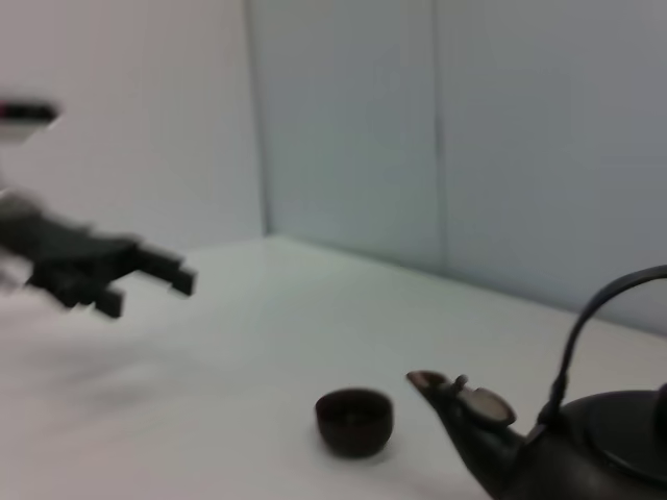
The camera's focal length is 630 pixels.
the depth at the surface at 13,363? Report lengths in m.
0.570 metres.
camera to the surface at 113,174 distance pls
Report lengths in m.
0.886 metres.
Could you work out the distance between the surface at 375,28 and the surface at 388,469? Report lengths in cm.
57.4 centimetres.
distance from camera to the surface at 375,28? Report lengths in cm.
79.3 centimetres.
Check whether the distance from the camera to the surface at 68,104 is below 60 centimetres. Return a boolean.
False
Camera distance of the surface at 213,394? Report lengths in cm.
49.7 centimetres.
